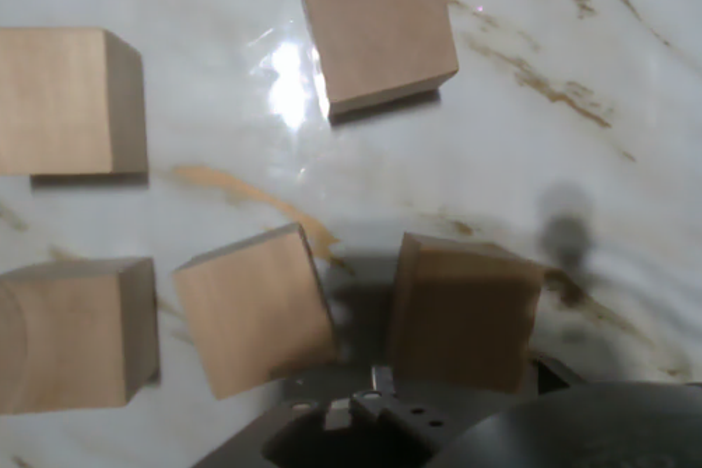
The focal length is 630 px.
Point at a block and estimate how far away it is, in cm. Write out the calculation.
Pixel: (55, 77)
Opposite edges: (55, 28), (55, 173)
Apparent span = 173 - 28 = 145 px
Actual span ≈ 6.0 cm
Depth = focal length * actual span / apparent span = 630 * 6.0 / 145 = 26.1 cm
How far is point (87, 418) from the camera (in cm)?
33.4
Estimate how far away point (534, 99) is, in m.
0.34
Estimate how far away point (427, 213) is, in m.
0.34
